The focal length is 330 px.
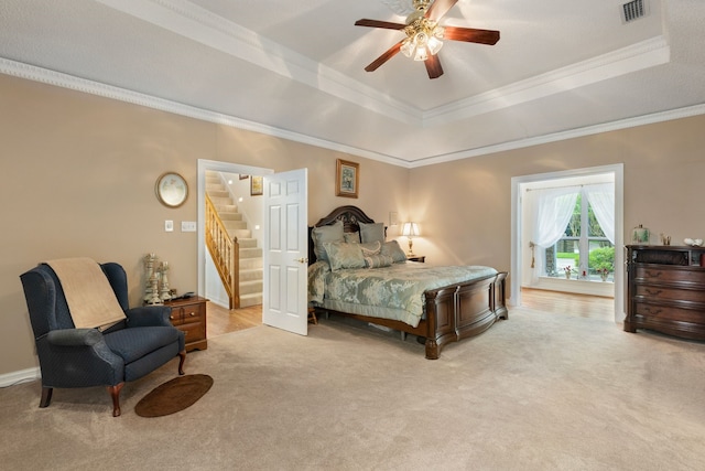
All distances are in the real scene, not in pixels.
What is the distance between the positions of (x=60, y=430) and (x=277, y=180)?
324cm

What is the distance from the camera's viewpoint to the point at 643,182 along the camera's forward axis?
176 inches

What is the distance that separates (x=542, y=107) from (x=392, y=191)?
2989 mm

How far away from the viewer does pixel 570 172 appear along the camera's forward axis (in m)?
5.07

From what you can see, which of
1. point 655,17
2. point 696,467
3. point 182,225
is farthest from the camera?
point 182,225

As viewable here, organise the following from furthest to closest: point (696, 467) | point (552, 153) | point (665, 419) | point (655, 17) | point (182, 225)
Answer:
point (552, 153) > point (182, 225) > point (655, 17) > point (665, 419) > point (696, 467)

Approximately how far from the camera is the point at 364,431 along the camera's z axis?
215cm

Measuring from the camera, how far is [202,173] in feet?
13.6

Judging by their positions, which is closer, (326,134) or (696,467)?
(696,467)

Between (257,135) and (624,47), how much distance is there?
4.37m

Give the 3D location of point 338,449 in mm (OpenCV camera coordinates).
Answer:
(-82, 1270, 1982)

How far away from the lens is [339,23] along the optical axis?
310 centimetres

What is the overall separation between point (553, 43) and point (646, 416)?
3369 mm

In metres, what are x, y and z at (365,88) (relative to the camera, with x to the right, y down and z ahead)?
(0.17, -1.95, 4.44)

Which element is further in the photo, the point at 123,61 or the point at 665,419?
the point at 123,61

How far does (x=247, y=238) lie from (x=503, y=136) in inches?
201

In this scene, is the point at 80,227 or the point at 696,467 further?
the point at 80,227

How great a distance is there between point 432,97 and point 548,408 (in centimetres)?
397

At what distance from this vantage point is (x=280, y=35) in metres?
3.32

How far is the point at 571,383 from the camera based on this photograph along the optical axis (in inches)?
111

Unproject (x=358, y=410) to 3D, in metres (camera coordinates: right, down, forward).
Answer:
(0.04, 1.26, 2.41)

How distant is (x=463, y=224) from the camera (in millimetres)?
6277

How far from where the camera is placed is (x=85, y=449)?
200cm
